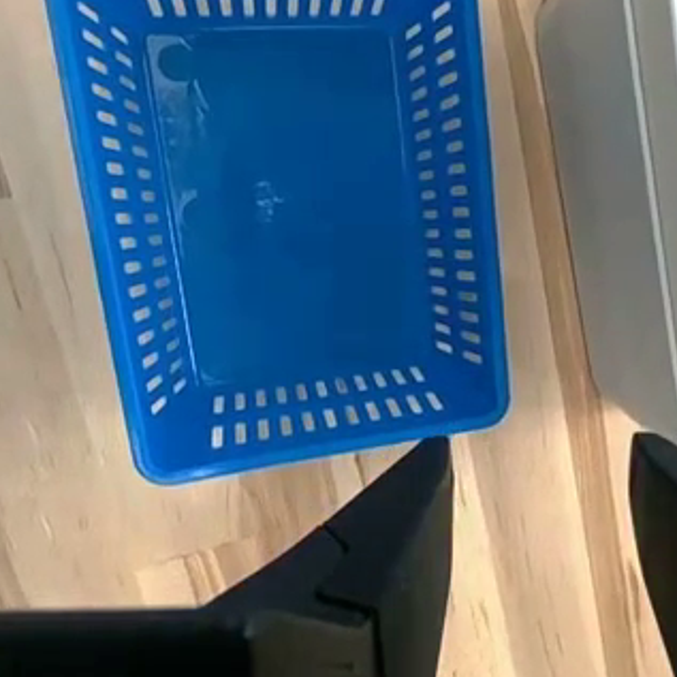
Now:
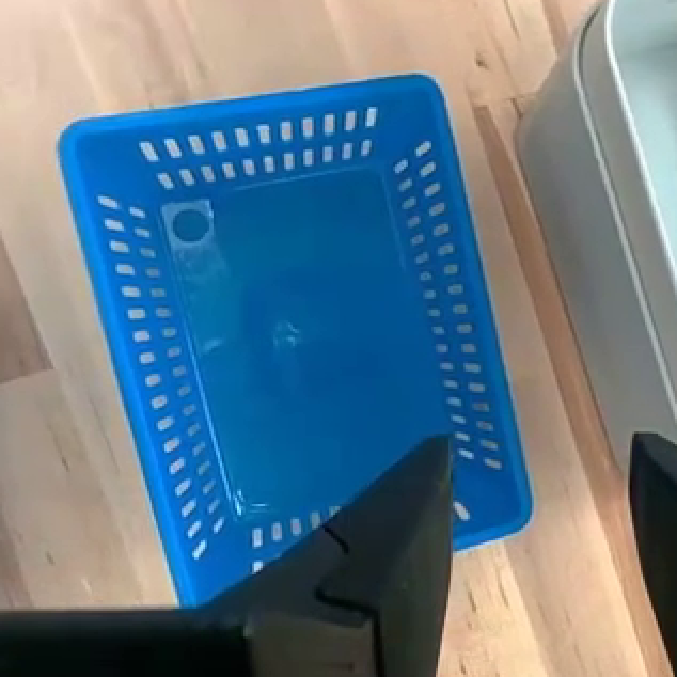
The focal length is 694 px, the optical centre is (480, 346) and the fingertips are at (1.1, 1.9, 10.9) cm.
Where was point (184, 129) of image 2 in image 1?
out of view
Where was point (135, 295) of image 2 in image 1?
[111, 124]
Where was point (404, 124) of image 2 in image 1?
out of view
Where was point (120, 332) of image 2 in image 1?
[93, 163]
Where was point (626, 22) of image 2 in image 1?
out of view
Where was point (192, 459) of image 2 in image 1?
[157, 313]
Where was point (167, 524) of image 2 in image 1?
[128, 379]
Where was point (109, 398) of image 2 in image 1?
[73, 236]
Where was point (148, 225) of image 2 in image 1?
[131, 53]
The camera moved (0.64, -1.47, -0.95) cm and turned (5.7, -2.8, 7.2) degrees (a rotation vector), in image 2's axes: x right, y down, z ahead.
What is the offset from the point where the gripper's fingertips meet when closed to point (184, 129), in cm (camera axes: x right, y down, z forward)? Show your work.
Same point in image 1: out of view, so can't triangulate
Depth by eye ≈ 20.6 cm
Right of the camera = (x − centre x) × depth ÷ focal length = (184 − 480) × 20.6 ÷ 694 = -8.8 cm
Down from the camera = (y − centre y) × depth ÷ focal length = (129 − 346) × 20.6 ÷ 694 = -6.4 cm
Offset = (right, down, depth) − fingertips = (-8.8, -6.4, 20.6) − (1.1, 1.9, 10.9) = (-9.9, -8.3, 9.7) cm
If I closed now, would that point be between the fingertips? no
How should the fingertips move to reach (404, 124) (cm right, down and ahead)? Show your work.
Same point in image 1: out of view, so can't triangulate
Depth by eye ≈ 23.6 cm
Right of the camera = (x − centre x) × depth ÷ focal length = (404 − 480) × 23.6 ÷ 694 = -2.6 cm
Down from the camera = (y − centre y) × depth ÷ focal length = (124 − 346) × 23.6 ÷ 694 = -7.5 cm
Offset = (right, down, depth) − fingertips = (-2.6, -7.5, 23.6) − (1.1, 1.9, 10.9) = (-3.7, -9.4, 12.7) cm
If I closed now, would that point be between the fingertips? no
